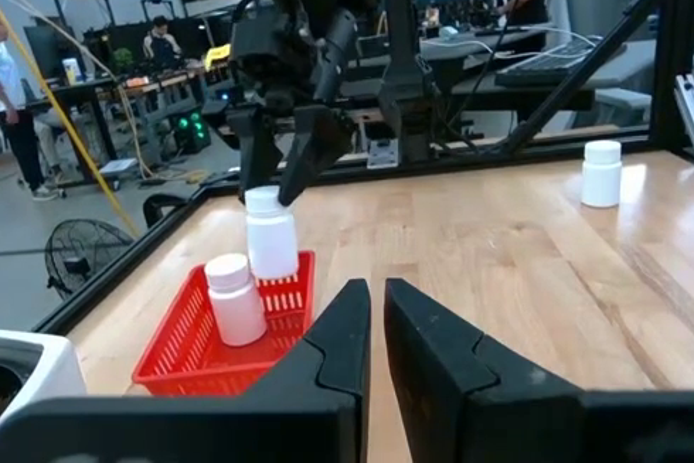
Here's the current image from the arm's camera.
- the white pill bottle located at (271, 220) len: 74mm
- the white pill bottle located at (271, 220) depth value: 359mm
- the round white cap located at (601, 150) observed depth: 514mm
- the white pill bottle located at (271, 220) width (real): 38mm
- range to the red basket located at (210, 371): 276mm
